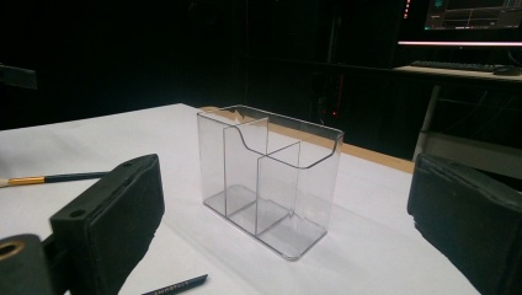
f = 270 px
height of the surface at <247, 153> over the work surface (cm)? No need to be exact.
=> 8 cm
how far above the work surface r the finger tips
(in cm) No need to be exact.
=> 12 cm
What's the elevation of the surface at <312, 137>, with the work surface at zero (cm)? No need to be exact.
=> 9 cm
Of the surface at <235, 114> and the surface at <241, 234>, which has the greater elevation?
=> The surface at <235, 114>
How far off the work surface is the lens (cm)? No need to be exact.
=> 17 cm
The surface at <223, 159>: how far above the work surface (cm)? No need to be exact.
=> 7 cm
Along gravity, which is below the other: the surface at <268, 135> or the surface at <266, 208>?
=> The surface at <266, 208>
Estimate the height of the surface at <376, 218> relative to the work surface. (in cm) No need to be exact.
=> 0 cm
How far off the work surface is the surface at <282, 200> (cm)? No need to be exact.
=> 6 cm
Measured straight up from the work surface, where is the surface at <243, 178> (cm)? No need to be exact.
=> 6 cm
